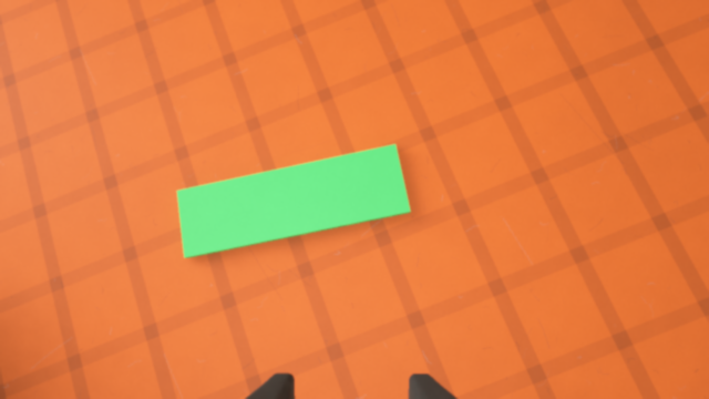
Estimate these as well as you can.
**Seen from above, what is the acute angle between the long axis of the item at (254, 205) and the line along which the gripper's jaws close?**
11 deg

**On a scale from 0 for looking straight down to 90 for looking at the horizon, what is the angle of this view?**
13 deg

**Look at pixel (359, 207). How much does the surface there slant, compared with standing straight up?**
90 deg

